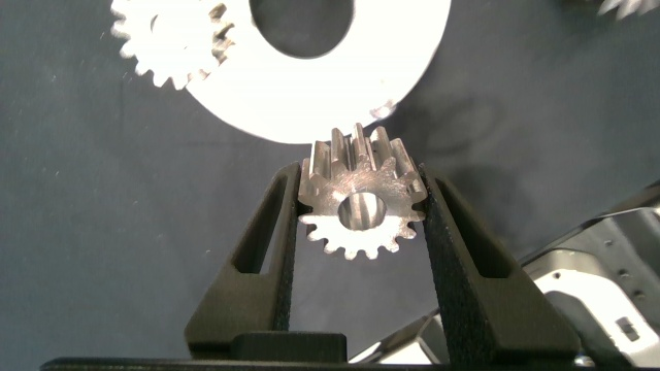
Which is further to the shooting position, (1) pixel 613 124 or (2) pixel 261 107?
(1) pixel 613 124

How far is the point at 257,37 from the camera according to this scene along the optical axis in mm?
161

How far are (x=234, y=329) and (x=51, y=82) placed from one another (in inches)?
7.05

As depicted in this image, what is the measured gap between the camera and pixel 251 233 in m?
0.087

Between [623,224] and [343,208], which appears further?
[623,224]

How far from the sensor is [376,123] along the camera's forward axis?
0.192m

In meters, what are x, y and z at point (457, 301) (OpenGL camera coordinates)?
(0.031, -0.029, -0.082)

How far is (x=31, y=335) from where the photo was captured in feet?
0.830

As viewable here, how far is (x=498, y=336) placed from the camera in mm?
63

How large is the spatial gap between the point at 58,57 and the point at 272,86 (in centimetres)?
10.4

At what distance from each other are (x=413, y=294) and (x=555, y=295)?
175mm

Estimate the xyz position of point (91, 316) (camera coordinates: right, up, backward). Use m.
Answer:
(-0.179, -0.099, -0.249)

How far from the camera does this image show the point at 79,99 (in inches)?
6.78

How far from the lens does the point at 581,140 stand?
213 millimetres

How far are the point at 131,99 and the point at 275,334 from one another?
0.543ft

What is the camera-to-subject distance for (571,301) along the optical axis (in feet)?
1.106

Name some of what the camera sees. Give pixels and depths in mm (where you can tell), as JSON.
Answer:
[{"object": "plate", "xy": [309, 88], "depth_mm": 176}, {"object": "smaller gear", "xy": [359, 201]}]

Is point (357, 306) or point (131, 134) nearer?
point (131, 134)
